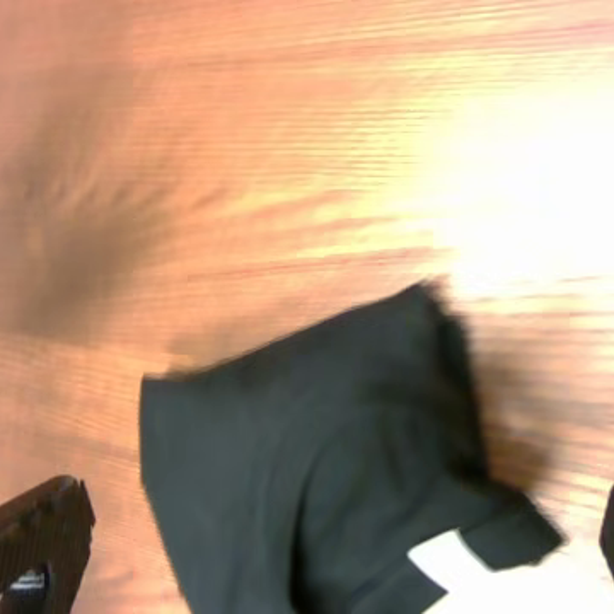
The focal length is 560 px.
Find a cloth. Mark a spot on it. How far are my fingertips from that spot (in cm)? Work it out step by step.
Where the fingertips would meet: pixel (345, 508), depth: about 9.5 cm
Cloth: pixel (314, 461), depth: about 29.4 cm
Ahead = object depth - fingertip depth = 29.4 - 9.5 = 19.9 cm
Right of the fingertips: about -1.7 cm
Down from the fingertips: about 4.8 cm
Distance = sqrt(ahead^2 + right^2 + down^2) = sqrt(19.9^2 + (-1.7)^2 + 4.8^2) = 20.5 cm
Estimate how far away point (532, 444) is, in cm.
30.8
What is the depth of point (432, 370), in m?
0.304
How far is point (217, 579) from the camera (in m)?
0.328
